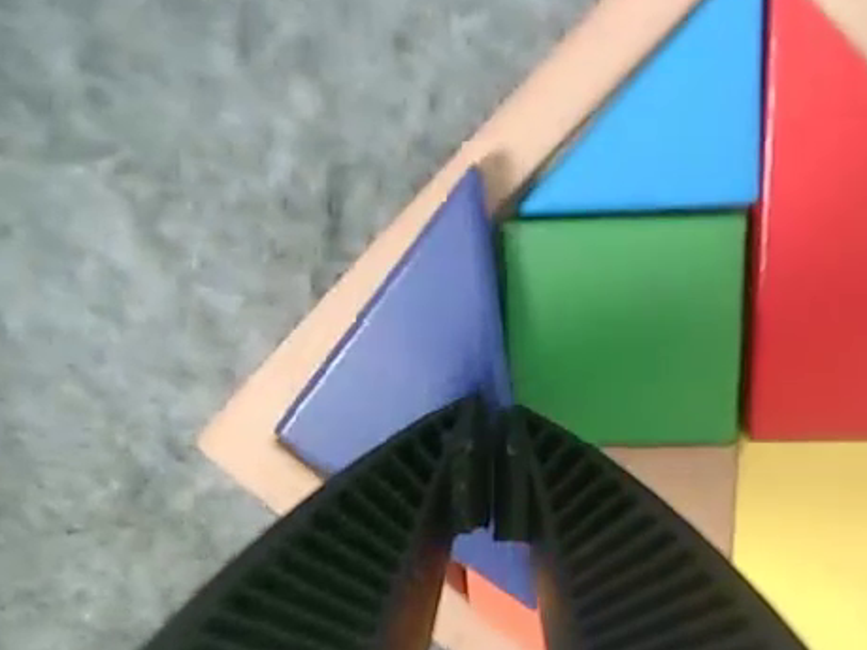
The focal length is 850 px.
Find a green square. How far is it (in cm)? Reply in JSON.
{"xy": [622, 306], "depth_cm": 12.6}
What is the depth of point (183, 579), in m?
0.150
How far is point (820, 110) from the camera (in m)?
0.120
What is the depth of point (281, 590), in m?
0.089
